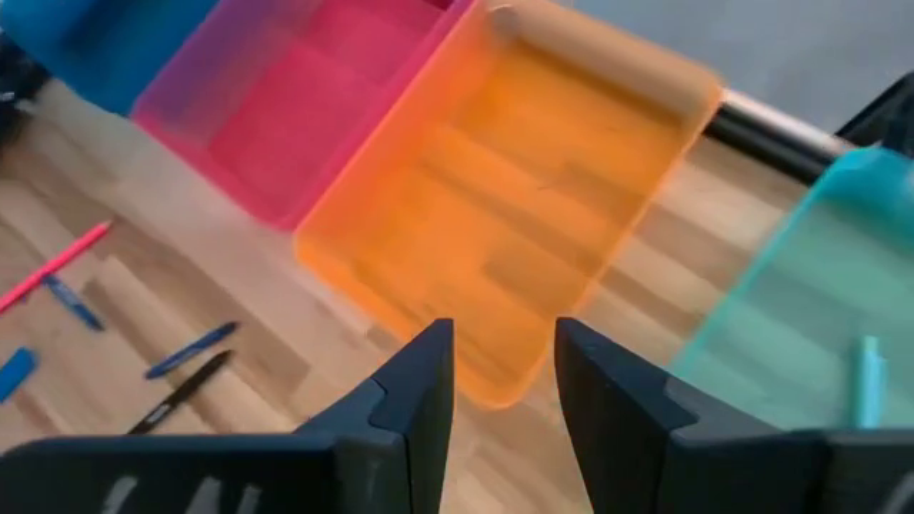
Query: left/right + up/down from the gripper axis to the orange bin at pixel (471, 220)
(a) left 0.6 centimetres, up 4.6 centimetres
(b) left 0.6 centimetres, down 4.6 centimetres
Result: b
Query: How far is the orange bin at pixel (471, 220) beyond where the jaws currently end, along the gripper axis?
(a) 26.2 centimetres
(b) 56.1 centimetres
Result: a
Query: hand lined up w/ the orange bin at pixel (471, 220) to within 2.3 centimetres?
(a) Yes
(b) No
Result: b
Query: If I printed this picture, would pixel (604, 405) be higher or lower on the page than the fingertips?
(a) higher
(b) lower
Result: b
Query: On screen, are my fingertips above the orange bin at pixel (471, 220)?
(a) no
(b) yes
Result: a
